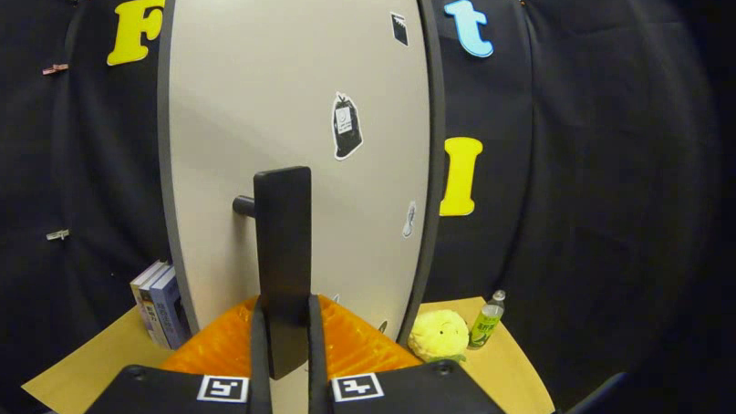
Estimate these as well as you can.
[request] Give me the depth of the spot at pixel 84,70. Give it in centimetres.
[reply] 58.1
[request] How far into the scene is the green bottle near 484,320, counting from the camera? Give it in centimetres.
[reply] 67.7
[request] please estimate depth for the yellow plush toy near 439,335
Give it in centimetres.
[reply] 68.0
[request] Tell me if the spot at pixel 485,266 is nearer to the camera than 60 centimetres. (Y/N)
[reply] N.
